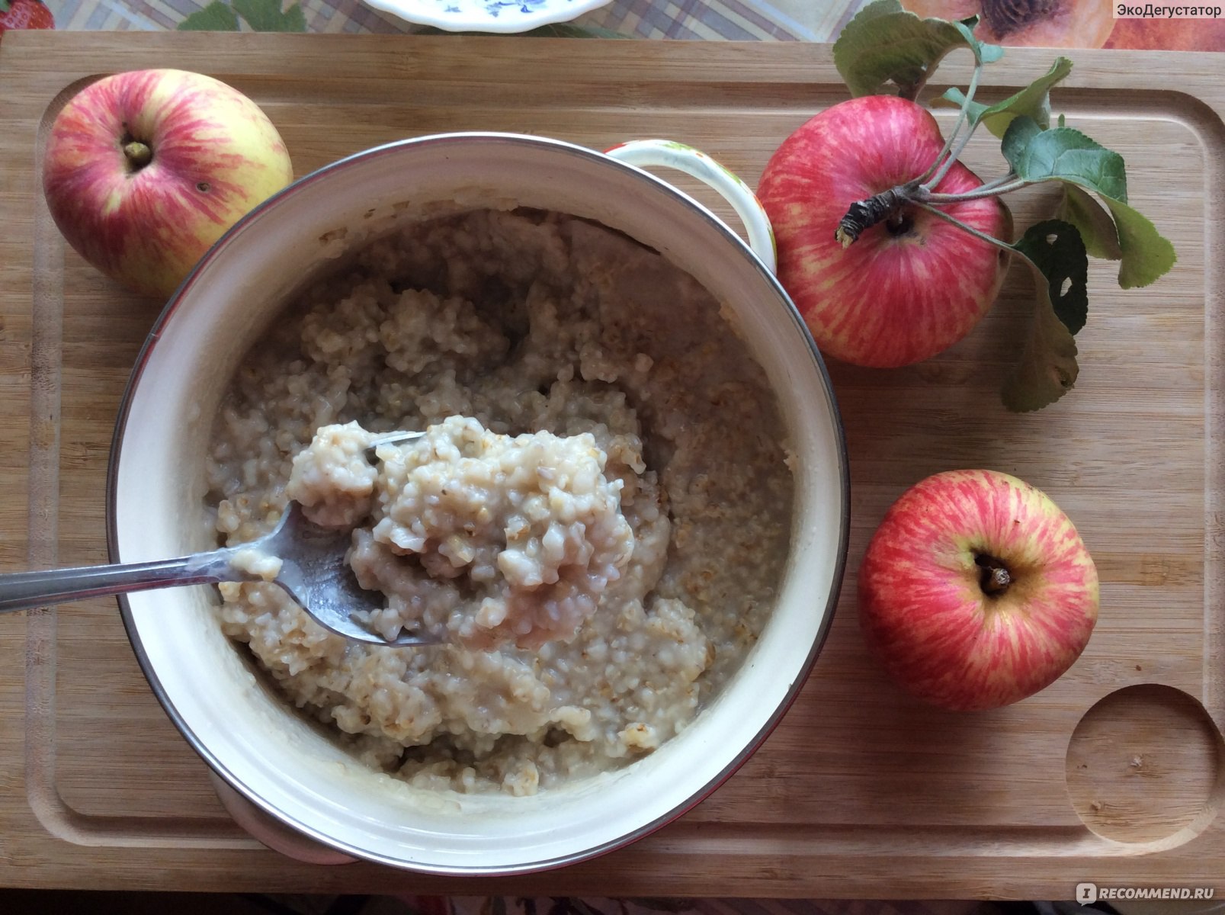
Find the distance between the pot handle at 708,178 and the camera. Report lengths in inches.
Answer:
approximately 16.5 inches
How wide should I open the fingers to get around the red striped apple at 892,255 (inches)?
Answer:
approximately 3.0 inches
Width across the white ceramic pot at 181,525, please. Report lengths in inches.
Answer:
approximately 7.8 inches
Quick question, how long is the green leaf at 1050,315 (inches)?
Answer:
approximately 2.2 inches
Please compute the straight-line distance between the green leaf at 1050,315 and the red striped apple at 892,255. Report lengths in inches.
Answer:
approximately 2.0 inches
